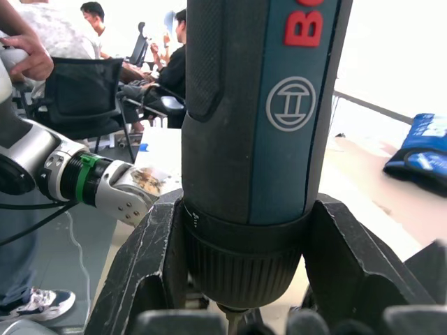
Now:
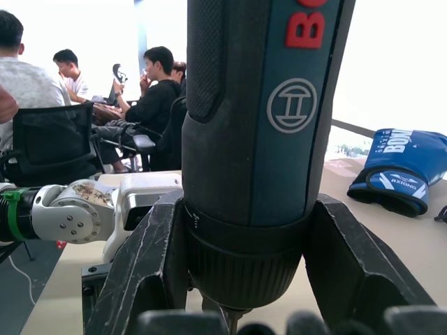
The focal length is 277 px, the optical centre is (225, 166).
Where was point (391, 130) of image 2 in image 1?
[432, 115]
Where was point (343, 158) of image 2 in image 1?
[379, 138]
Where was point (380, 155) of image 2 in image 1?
[419, 137]
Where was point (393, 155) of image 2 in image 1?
[433, 138]
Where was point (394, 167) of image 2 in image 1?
[434, 150]
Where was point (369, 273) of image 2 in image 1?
on the gripper
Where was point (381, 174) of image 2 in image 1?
[420, 154]
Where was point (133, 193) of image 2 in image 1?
hidden
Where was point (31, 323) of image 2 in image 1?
[116, 241]
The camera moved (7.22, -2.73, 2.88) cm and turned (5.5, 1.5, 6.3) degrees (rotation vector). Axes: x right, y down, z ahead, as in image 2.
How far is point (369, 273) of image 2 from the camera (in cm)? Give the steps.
Same point in image 1: it moves with the camera, so can't triangulate
Estimated depth ≈ 5.7 cm
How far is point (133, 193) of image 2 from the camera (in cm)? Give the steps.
Same point in image 1: hidden, so can't triangulate
Estimated depth ≈ 21.7 cm
